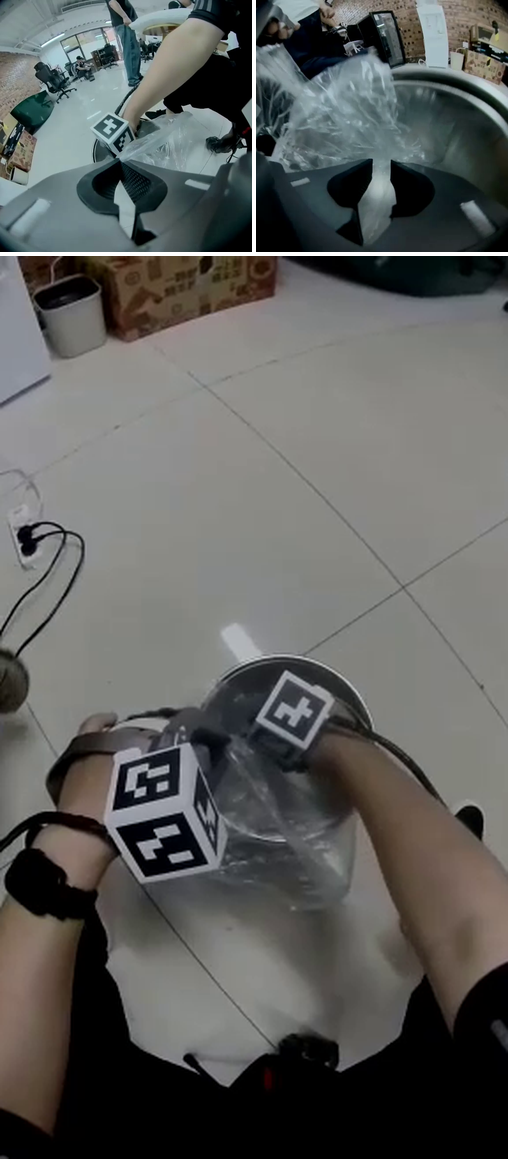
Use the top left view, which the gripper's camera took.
The surface at column 65, row 116 — depth? [inches]
Answer:
About 39.4 in.
What's the depth of the surface at column 60, row 114 in this frame? [inches]
Answer:
About 43.2 in.
Distance of the surface at column 80, row 156 from camera < 30 in? Yes or no?
Answer:
Yes.
Distance from camera: which is greater, the surface at column 150, row 117 or the surface at column 70, row 82?
Answer:
The surface at column 70, row 82.
depth of the surface at column 111, row 124
[inches]
Answer:
About 5.8 in.
Work out how far the surface at column 89, row 82 is from the camera's viewpoint. [inches]
Answer:
About 79.4 in.
